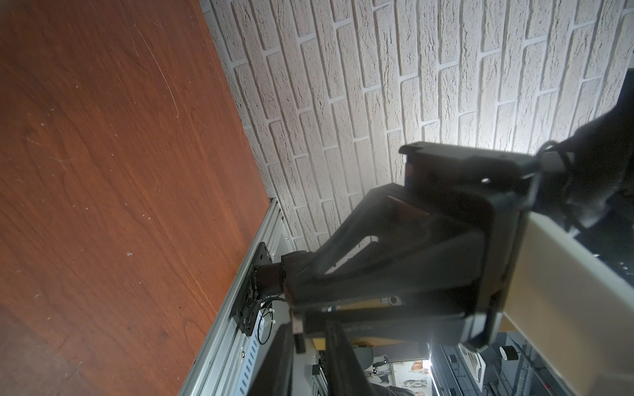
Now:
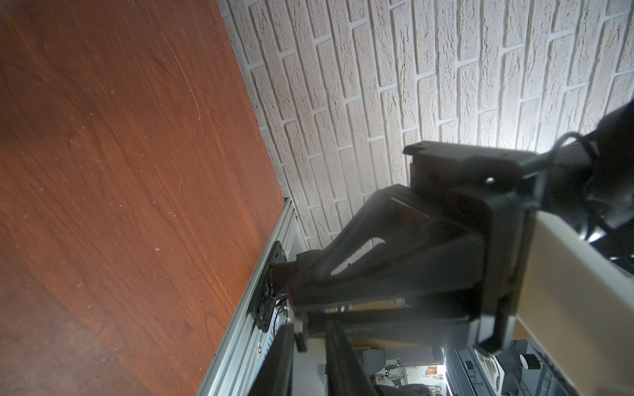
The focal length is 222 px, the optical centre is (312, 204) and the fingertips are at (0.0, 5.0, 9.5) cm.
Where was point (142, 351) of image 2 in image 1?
[112, 363]
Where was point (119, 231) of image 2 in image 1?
[85, 236]
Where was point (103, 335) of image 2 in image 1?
[66, 348]
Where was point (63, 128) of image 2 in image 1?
[18, 125]
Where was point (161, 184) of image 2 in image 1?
[134, 185]
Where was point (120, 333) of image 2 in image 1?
[86, 345]
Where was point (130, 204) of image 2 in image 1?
[98, 207]
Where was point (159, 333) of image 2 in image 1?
[131, 343]
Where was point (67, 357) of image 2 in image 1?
[22, 374]
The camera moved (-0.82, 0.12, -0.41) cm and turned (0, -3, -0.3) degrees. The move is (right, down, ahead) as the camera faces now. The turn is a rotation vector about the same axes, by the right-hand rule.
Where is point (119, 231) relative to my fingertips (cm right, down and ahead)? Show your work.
Match in image 1: (85, 236)
Lens distortion: small
Without the rotation = (85, 236) rotated by (0, 3, 0.3) degrees = (107, 233)
Disparity in x = 107 - 119 = -12 px
Pixels from centre = 107 - 312 = -205 px
Depth = (focal length * move right - pixels from centre * move ahead) / disparity = (222 * (-0.82) - (-205) * (-0.41)) / (-12) = (-182.04 - 84.05) / (-12) = -266.09 / (-12) = 22.2 cm
Right of the camera = (x - centre x) * depth / focal length = (119 - 312) * 22.2 / 222 = -19.3 cm
Down from the camera = (y - centre y) * depth / focal length = (231 - 204) * 22.2 / 222 = 2.7 cm
From the fingertips = (right, down, depth) - fingertips = (-19.3, 2.7, 22.2) - (0.0, 5.0, 9.5) = (-19.3, -2.3, 12.7) cm
If I closed now, would that point be between the fingertips? no
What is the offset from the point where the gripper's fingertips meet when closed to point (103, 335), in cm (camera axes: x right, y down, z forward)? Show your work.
Match in image 1: (66, 348)
Lens distortion: small, but non-square pixels can throw off triangulation
Estimated depth ~ 18.9 cm
Right of the camera ~ -17.8 cm
Down from the camera ~ 10.5 cm
From the fingertips = (right, down, depth) - fingertips = (-17.8, 10.5, 18.9) - (0.0, 5.0, 9.5) = (-17.8, 5.5, 9.4) cm
If I closed now, would that point be between the fingertips? no
